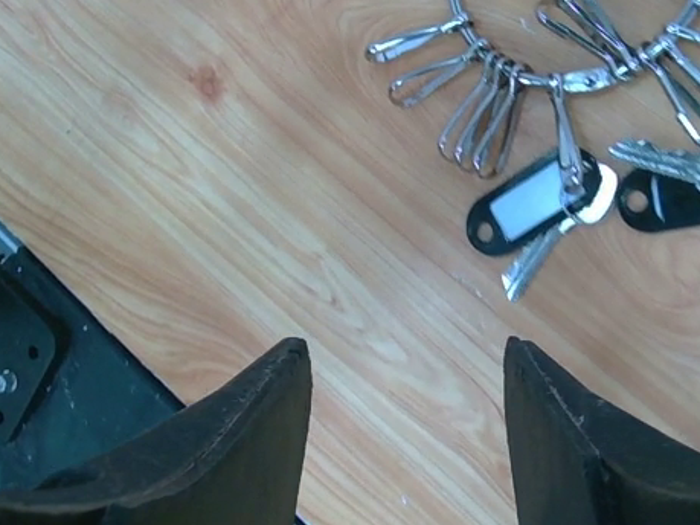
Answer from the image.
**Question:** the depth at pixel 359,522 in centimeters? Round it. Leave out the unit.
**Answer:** 25

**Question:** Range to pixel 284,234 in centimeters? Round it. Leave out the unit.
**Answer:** 26

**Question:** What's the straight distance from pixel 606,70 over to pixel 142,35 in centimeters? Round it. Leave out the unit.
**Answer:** 19

